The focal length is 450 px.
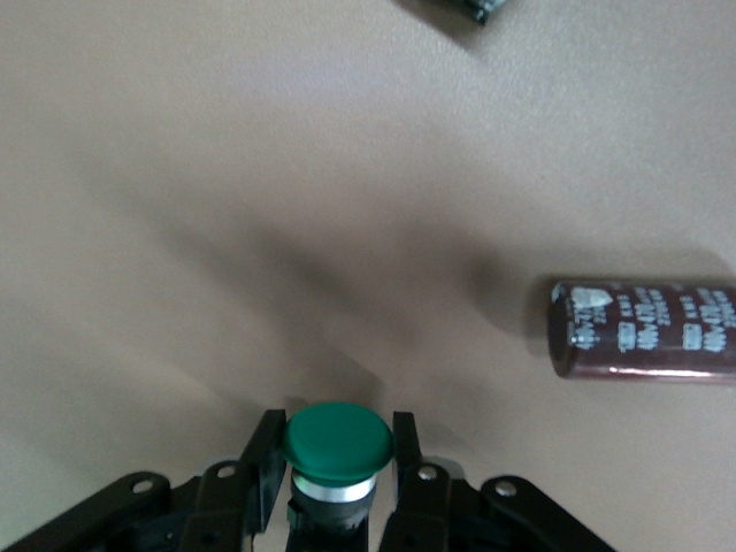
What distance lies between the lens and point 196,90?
141 mm

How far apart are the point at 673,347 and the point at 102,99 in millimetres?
188

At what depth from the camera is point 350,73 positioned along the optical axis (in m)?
0.133

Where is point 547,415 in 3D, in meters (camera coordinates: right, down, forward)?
(0.063, 0.049, 0.158)

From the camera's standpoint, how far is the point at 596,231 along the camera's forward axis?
0.452ft

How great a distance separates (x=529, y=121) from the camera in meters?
0.131

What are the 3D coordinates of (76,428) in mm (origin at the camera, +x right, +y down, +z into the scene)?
(-126, 64, 188)

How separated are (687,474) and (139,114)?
0.227m

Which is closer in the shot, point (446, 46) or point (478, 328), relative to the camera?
point (446, 46)

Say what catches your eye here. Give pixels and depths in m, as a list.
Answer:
- button [335,442]: 0.146 m

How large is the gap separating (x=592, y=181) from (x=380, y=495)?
14.0cm

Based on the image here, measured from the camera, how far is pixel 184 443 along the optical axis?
18.3 centimetres

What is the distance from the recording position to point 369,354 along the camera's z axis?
0.160 meters

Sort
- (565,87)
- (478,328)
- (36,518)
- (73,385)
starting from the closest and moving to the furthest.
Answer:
(565,87)
(478,328)
(73,385)
(36,518)

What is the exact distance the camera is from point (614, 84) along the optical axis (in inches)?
4.94

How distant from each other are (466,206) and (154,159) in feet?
0.344

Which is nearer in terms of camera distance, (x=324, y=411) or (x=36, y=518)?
(x=324, y=411)

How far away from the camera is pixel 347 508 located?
145mm
